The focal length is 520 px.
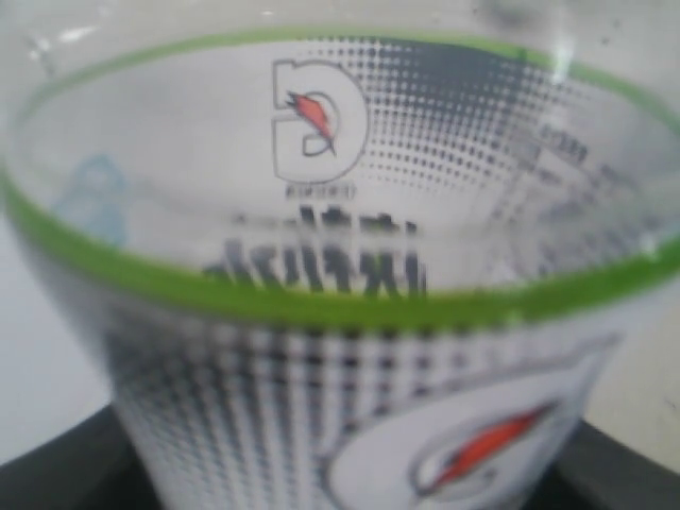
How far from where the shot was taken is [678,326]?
22.9 centimetres

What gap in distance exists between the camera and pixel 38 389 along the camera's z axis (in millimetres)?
230

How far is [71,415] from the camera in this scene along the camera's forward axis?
219 millimetres

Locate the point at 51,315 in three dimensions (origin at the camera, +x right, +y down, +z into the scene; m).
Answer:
(-0.140, 0.041, 0.257)

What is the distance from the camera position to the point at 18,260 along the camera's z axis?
0.917 ft

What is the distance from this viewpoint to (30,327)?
25.3cm

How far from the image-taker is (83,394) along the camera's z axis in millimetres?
227

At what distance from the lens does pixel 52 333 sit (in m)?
0.250

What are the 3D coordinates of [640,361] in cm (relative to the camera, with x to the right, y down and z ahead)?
(12.4, 5.4, 21.7)

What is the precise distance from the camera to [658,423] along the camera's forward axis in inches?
7.86

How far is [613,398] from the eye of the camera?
0.676 feet

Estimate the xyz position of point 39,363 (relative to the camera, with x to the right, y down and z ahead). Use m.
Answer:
(-0.135, 0.060, 0.239)
